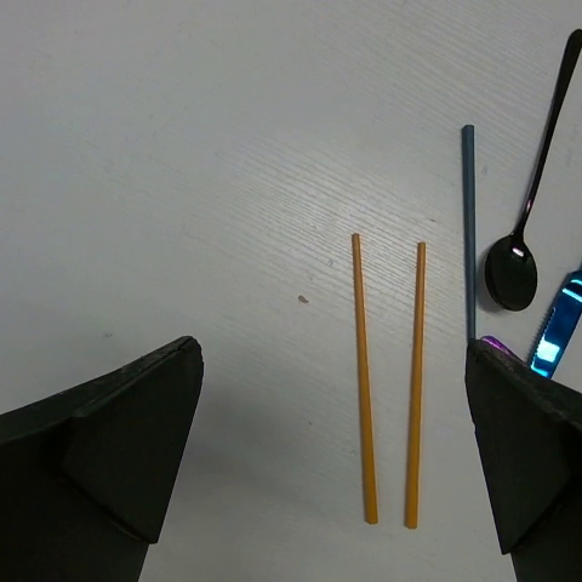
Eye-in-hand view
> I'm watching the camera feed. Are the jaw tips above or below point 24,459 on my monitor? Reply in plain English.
In the camera image, the jaw tips are above point 24,459.
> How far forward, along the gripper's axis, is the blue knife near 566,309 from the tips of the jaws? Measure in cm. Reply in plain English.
For the fingertips to be even with the blue knife near 566,309, the arm must advance 11.9 cm.
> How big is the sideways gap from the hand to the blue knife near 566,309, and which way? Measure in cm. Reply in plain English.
The arm's lateral step to align the jaws with the blue knife near 566,309 is 15.5 cm to the right.
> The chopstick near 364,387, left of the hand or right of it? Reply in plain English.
To reach the chopstick near 364,387, the hand has to go right.
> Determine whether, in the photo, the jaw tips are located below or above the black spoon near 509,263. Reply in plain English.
The jaw tips appear below the black spoon near 509,263 in the photo.
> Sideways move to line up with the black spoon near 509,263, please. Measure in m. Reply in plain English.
The left/right gap between the gripper fingers and the black spoon near 509,263 measures 0.111 m to the right.
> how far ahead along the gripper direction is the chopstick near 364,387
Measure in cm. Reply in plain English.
Depth-wise, along the approach, the chopstick near 364,387 lies in front of the fingers by 6.8 cm.
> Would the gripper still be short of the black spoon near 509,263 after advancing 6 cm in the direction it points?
yes
